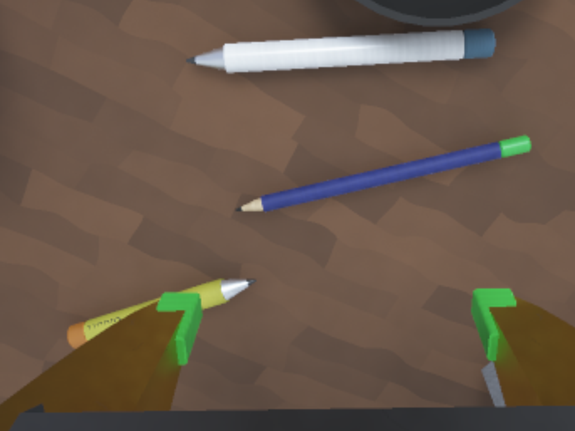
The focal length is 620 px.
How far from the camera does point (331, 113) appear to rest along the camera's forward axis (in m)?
0.285

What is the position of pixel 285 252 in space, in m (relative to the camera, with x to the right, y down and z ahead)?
(0.000, 0.018, 0.318)

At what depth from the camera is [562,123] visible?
11.10 inches

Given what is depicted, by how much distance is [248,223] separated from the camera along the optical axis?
1.022 ft

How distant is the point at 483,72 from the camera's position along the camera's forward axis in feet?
0.897

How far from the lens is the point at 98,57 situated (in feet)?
0.916

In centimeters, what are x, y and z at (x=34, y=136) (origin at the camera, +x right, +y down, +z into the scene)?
(-11.7, -3.7, 29.7)

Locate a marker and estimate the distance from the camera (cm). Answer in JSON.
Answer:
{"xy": [349, 51], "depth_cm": 26.0}

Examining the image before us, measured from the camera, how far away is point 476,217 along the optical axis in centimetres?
30.5

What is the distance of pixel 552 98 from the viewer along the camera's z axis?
10.90 inches

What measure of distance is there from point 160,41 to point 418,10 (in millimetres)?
115

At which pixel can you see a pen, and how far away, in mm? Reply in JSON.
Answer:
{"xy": [389, 175], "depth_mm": 289}

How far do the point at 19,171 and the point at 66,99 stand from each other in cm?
4.5

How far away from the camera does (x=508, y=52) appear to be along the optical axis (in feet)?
0.882
